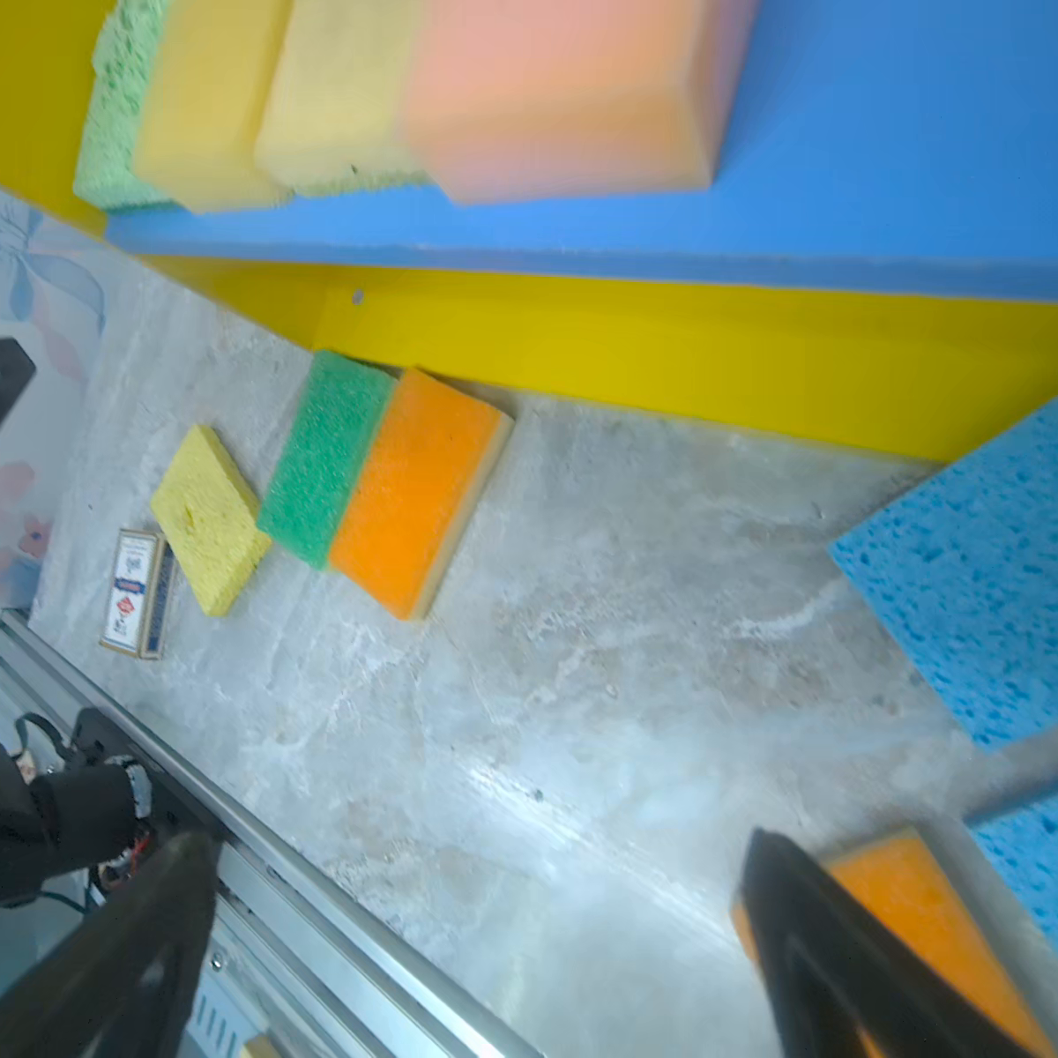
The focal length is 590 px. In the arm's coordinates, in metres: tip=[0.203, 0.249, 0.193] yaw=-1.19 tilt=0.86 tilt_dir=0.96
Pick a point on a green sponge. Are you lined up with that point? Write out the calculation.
Green sponge: at (349, 391)
Going straight down, the gripper lands at: (705, 744)
Gap right in the picture ≈ -0.185 m
Gap up in the picture ≈ 0.183 m
Picture right, in the arm's axes = (cos(yaw), sin(yaw)) = (cos(-1.19), sin(-1.19)) = (0.372, -0.928)
Picture up, in the arm's axes = (-sin(yaw), cos(yaw)) = (0.928, 0.372)
Move = gap right × picture right + gap up × picture up = -0.185 × (0.372, -0.928) + 0.183 × (0.928, 0.372) = (0.101, 0.240) m
Target = tip + move = (0.203, 0.249) + (0.101, 0.240) = (0.304, 0.489) m
Length of the move = √(0.101² + 0.240²) = 0.260 m
Lined up (within 0.02 m)? 0.260 ≥ 0.02, so no
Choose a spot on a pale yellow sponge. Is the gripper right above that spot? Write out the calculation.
Pale yellow sponge: at (331, 137)
Going straight down, the gripper lands at: (705, 744)
Gap right in the picture ≈ -0.053 m
Gap up in the picture ≈ 0.166 m
Picture right, in the arm's axes = (cos(yaw), sin(yaw)) = (cos(-1.19), sin(-1.19)) = (0.372, -0.928)
Picture up, in the arm's axes = (-sin(yaw), cos(yaw)) = (0.928, 0.372)
Move = gap right × picture right + gap up × picture up = -0.053 × (0.372, -0.928) + 0.166 × (0.928, 0.372) = (0.134, 0.111) m
Target = tip + move = (0.203, 0.249) + (0.134, 0.111) = (0.337, 0.360) m
Length of the move = √(0.134² + 0.111²) = 0.174 m
Lined up (within 0.02 m)? 0.174 ≥ 0.02, so no
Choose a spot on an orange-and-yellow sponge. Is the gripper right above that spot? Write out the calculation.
Orange-and-yellow sponge: at (443, 435)
Going straight down, the gripper lands at: (705, 744)
Gap right in the picture ≈ -0.116 m
Gap up in the picture ≈ 0.142 m
Picture right, in the arm's axes = (cos(yaw), sin(yaw)) = (cos(-1.19), sin(-1.19)) = (0.372, -0.928)
Picture up, in the arm's axes = (-sin(yaw), cos(yaw)) = (0.928, 0.372)
Move = gap right × picture right + gap up × picture up = -0.116 × (0.372, -0.928) + 0.142 × (0.928, 0.372) = (0.089, 0.160) m
Target = tip + move = (0.203, 0.249) + (0.089, 0.160) = (0.292, 0.409) m
Length of the move = √(0.089² + 0.160²) = 0.183 m
Lined up (within 0.02 m)? 0.183 ≥ 0.02, so no
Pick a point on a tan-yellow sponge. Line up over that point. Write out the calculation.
Tan-yellow sponge: at (202, 501)
Going straight down, the gripper lands at: (705, 744)
Gap right in the picture ≈ -0.331 m
Gap up in the picture ≈ 0.141 m
Picture right, in the arm's axes = (cos(yaw), sin(yaw)) = (cos(-1.19), sin(-1.19)) = (0.372, -0.928)
Picture up, in the arm's axes = (-sin(yaw), cos(yaw)) = (0.928, 0.372)
Move = gap right × picture right + gap up × picture up = -0.331 × (0.372, -0.928) + 0.141 × (0.928, 0.372) = (0.008, 0.360) m
Target = tip + move = (0.203, 0.249) + (0.008, 0.360) = (0.211, 0.609) m
Length of the move = √(0.008² + 0.360²) = 0.360 m
Lined up already (within 0.02 m)? 0.360 ≥ 0.02, so no
